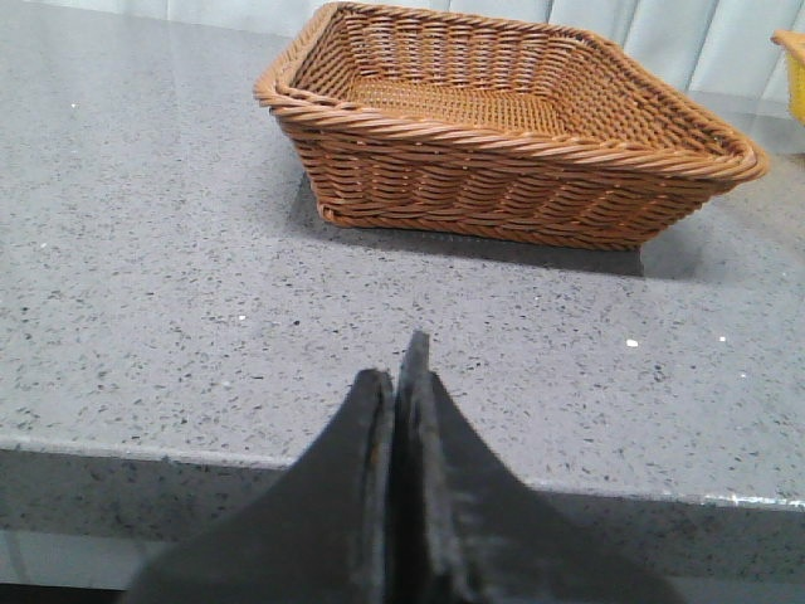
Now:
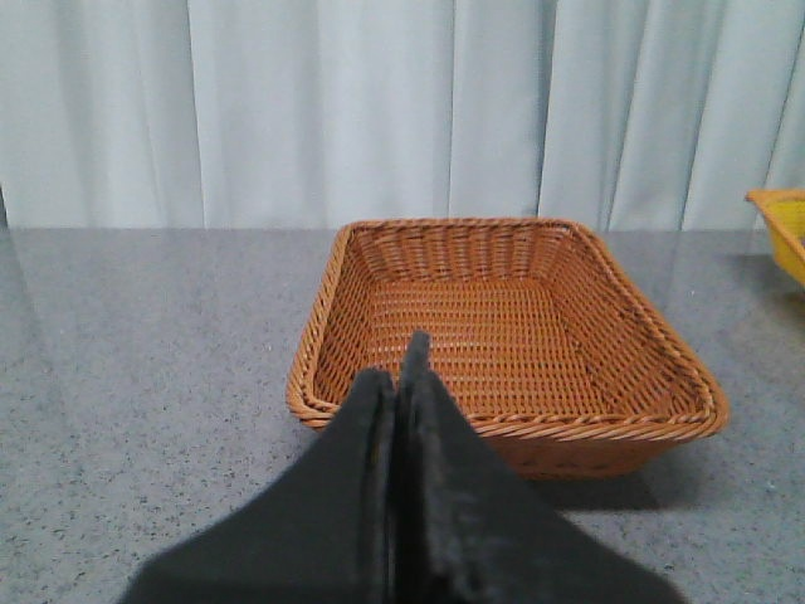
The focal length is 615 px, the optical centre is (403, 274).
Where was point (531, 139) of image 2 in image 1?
out of view
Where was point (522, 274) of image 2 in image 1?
[523, 89]
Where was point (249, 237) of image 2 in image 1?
[218, 32]
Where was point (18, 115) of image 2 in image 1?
out of view
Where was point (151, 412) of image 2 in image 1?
[89, 142]
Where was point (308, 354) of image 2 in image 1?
[284, 67]
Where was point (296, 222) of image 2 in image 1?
[272, 26]
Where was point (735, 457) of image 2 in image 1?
[747, 250]
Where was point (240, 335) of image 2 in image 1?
[201, 100]
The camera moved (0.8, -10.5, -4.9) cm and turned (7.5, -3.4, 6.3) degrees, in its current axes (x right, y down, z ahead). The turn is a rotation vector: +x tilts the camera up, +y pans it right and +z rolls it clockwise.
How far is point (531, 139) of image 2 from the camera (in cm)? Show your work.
In image 1: out of view, so can't triangulate
Depth by eye ≈ 76.1 cm
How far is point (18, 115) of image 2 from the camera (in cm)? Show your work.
In image 1: out of view, so can't triangulate
Depth by eye ≈ 74.2 cm
